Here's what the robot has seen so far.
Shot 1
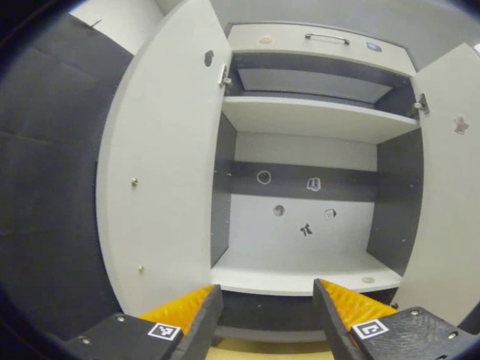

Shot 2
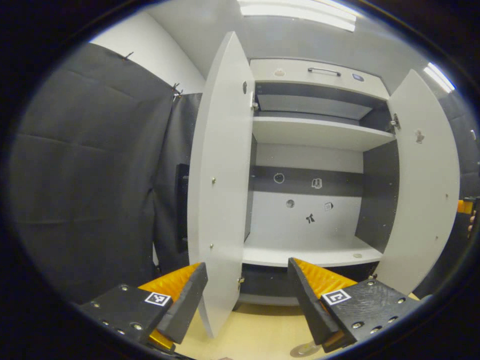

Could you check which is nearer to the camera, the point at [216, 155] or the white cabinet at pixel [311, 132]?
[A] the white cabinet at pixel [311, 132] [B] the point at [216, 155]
[B]
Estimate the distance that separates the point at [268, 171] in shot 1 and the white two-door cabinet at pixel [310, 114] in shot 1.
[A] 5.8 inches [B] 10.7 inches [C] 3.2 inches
[B]
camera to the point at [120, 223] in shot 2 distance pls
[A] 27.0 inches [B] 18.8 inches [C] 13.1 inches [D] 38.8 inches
[A]
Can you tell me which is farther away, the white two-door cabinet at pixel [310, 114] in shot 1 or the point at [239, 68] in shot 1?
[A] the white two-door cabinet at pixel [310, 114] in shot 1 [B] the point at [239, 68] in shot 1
[B]
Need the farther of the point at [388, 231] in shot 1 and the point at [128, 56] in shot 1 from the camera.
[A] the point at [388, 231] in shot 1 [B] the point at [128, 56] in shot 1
[B]
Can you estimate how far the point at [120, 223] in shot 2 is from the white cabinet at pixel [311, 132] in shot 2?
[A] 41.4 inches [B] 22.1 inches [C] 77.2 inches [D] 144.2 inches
[A]
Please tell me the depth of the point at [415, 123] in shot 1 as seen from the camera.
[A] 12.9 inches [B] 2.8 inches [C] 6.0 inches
[A]
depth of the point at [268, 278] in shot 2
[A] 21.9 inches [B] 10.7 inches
[A]
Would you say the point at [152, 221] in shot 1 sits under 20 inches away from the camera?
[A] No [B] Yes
[B]
